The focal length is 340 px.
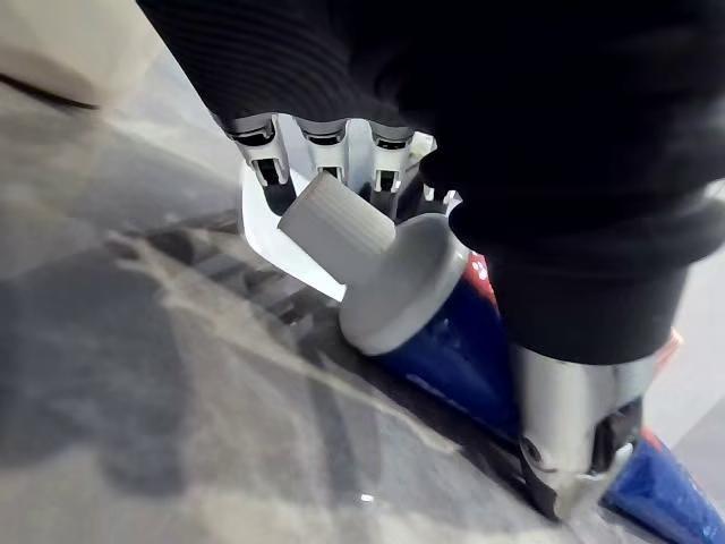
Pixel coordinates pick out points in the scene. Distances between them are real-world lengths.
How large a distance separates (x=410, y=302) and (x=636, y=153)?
64 millimetres

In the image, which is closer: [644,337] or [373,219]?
[644,337]

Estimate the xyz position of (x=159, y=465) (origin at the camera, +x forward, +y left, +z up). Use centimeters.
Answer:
(3.7, 2.3, -2.0)

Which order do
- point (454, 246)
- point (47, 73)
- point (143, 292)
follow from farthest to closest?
point (47, 73) > point (454, 246) > point (143, 292)

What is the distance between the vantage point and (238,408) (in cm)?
5.1

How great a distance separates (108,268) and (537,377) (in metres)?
0.104

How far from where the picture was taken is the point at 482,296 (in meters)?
0.095

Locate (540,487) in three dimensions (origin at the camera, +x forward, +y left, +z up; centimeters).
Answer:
(9.5, -4.7, -5.7)

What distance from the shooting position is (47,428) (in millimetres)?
31

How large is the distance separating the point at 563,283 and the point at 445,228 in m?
0.044

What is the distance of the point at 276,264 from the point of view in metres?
0.142

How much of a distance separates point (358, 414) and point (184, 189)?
0.377 feet

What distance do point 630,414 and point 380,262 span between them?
0.080 meters

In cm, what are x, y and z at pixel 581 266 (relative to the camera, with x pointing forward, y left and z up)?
(5.4, -3.4, 0.2)

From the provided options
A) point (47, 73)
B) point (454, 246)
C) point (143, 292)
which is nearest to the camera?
point (143, 292)

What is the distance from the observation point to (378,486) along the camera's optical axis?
0.063 meters

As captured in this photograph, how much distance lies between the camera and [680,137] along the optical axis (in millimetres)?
41

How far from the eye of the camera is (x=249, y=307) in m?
0.099

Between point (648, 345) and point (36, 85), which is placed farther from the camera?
point (36, 85)

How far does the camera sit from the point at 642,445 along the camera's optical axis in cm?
12.4

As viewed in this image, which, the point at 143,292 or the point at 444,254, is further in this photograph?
the point at 444,254

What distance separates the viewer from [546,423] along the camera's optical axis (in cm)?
8.9
